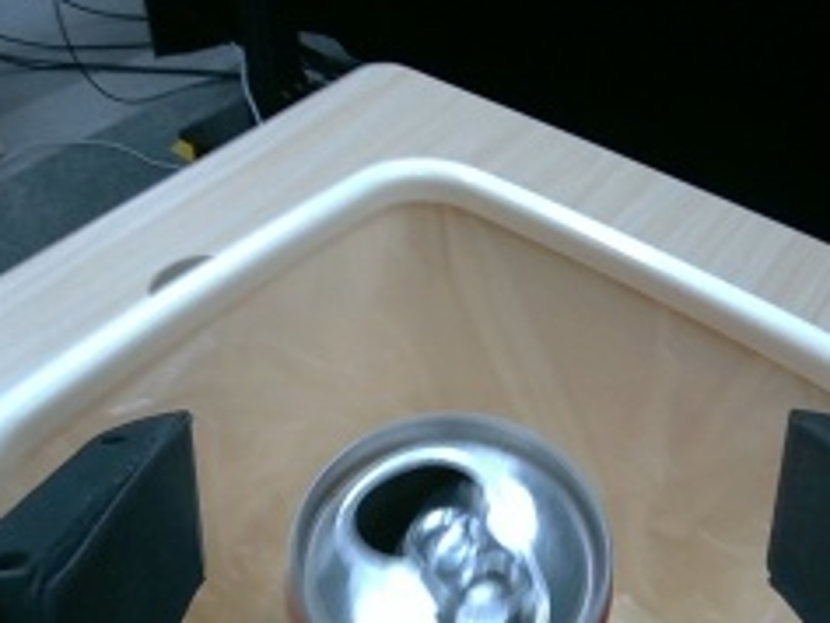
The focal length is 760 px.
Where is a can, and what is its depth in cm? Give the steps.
Location: (450, 586)
Edges: (292, 617), (607, 617)
Span in the image = 607 − 292 = 315 px
Real span ≈ 5.1 cm
Distance from the camera = focal length × real span / span in the image = 760 × 5.1 / 315 = 12.3 cm
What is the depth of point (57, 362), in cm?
15.4
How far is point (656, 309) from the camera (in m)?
0.195
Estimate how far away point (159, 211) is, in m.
0.426
